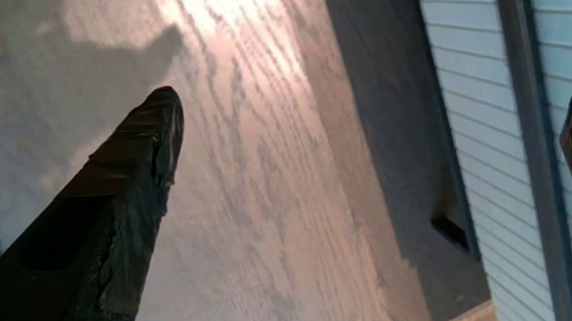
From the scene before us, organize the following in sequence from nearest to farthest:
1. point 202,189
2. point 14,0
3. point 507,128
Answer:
point 507,128 → point 14,0 → point 202,189

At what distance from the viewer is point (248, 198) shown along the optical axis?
1.936 feet

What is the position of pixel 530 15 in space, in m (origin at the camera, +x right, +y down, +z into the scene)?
(0.148, -0.088, 0.308)

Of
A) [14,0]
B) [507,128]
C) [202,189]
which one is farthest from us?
[202,189]

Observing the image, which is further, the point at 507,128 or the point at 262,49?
the point at 262,49

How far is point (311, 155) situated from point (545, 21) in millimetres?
327

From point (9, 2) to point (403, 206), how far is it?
463mm

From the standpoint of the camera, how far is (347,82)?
1.907 feet

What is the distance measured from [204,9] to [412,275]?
1.340ft

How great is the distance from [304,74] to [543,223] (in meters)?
0.290

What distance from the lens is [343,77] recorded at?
57.9cm

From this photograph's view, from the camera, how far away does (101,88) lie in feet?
1.716

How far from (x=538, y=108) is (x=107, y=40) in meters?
0.385

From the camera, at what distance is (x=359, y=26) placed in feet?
1.860

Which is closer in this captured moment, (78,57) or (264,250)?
(78,57)

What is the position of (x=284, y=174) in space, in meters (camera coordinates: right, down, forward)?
(0.000, 0.015, 0.593)

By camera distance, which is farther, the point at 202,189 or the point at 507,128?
the point at 202,189

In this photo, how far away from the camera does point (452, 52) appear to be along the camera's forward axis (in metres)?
0.430

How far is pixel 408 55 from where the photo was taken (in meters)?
0.590

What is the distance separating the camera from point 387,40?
22.77 inches

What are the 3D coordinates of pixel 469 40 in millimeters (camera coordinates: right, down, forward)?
(141, -93, 396)

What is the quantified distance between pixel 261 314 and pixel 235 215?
5.14 inches

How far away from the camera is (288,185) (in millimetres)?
597
